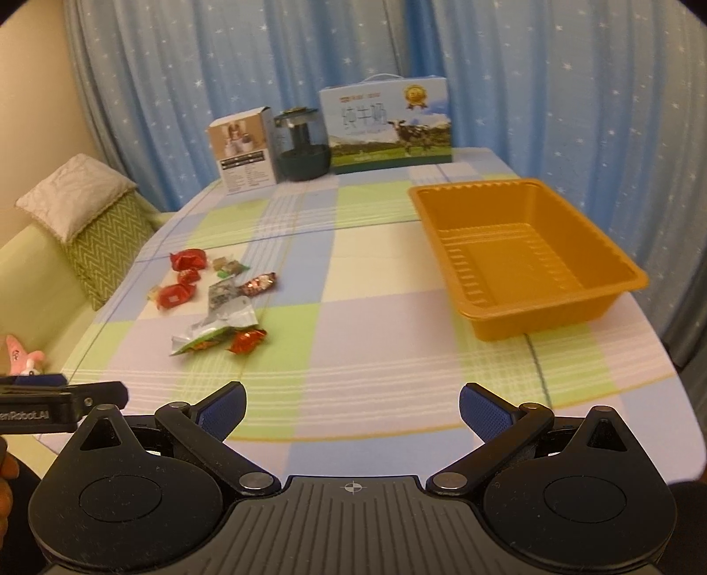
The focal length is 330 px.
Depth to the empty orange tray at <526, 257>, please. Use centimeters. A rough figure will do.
39 centimeters

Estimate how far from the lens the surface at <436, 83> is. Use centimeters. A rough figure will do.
57 centimeters

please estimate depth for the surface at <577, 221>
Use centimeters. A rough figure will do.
34 centimeters

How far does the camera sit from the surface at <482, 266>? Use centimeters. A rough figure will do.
39 centimeters

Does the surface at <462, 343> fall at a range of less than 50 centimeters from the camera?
yes

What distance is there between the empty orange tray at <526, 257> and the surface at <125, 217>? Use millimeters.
1404 millimeters

